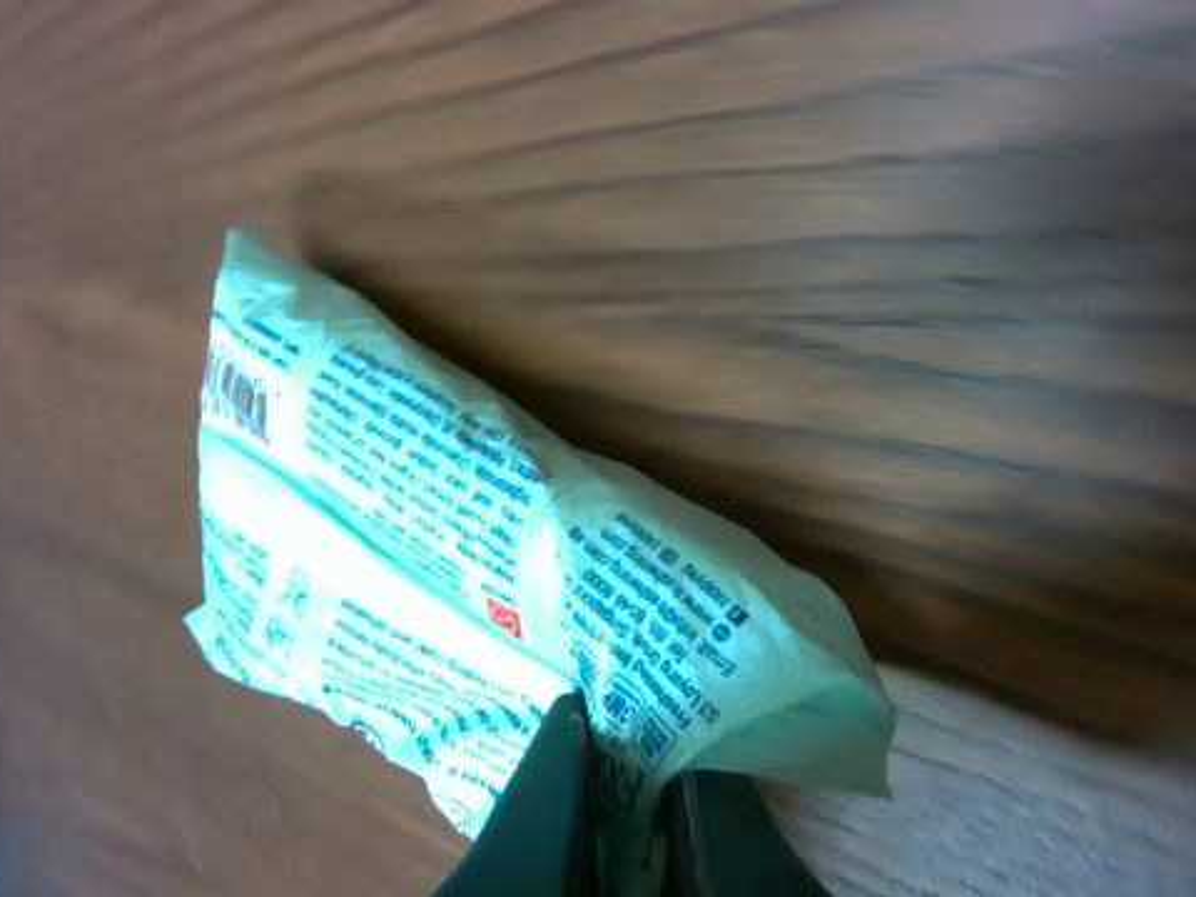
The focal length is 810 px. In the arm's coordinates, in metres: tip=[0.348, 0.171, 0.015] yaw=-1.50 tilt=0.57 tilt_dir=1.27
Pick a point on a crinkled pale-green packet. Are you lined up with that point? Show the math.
Crinkled pale-green packet: pixel (454, 571)
Spot straight below the gripper: (724, 652)
Error right in the image ≈ -0.028 m
Error up in the image ≈ 0.015 m
Image right, in the arm's axes = (cos(yaw), sin(yaw)) = (cos(-1.50), sin(-1.50)) = (0.071, -0.997)
Image up, in the arm's axes = (-sin(yaw), cos(yaw)) = (0.997, 0.071)
Move = error right * image right + error up * image up = -0.028 * (0.071, -0.997) + 0.015 * (0.997, 0.071) = (0.013, 0.029) m
Goal = tip + move = (0.348, 0.171) + (0.013, 0.029) = (0.361, 0.200) m
Distance to move = sqrt(0.013^2 + 0.029^2) = 0.032 m
Lined up (within 0.02 m)? 0.032 >= 0.02, so no
